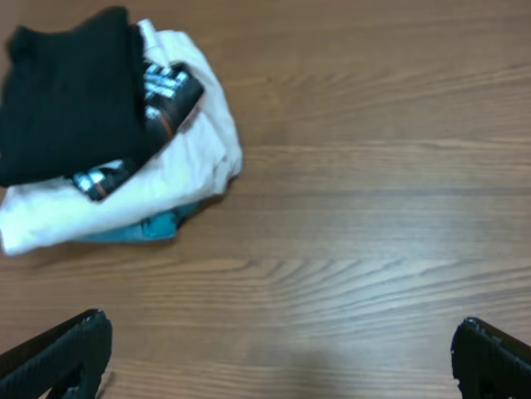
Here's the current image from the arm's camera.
| side offset from the jaws to the light blue garment at (153, 229) | left: 6.1 inches |
| the black cloth at (64, 124) lateral position vs fingertips | left: 8.6 inches |
| gripper advance needed to reach the light blue garment at (153, 229) | 11.8 inches |
| axial distance tip to the black cloth at (64, 124) | 11.1 inches |
